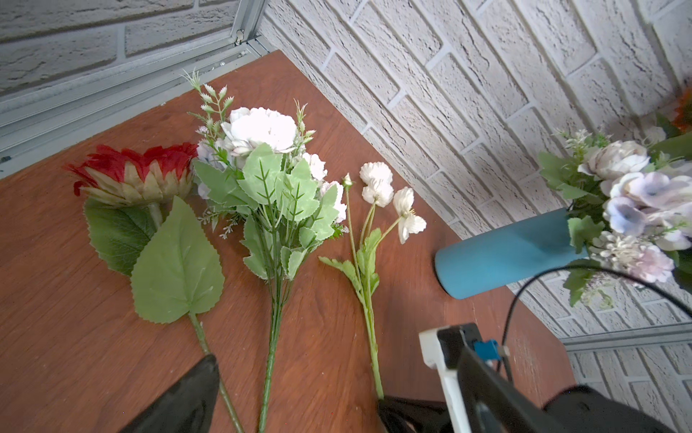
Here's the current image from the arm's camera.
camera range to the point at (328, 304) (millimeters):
304
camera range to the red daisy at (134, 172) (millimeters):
177
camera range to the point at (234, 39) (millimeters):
456
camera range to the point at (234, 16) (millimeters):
449
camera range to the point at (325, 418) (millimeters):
247
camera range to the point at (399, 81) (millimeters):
470
